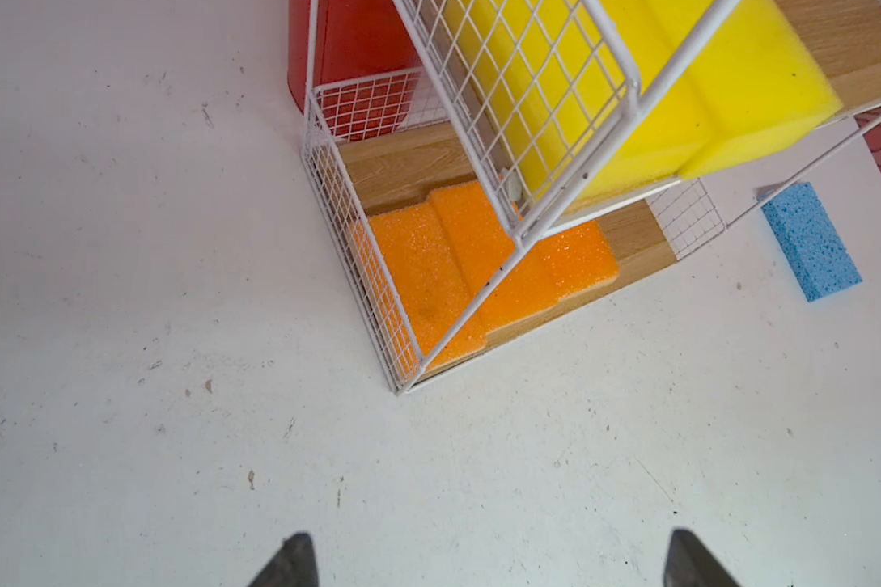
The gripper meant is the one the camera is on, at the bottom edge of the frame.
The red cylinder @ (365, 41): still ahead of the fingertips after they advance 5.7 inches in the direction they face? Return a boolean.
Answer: True
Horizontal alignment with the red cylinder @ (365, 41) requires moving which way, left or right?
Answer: Left.
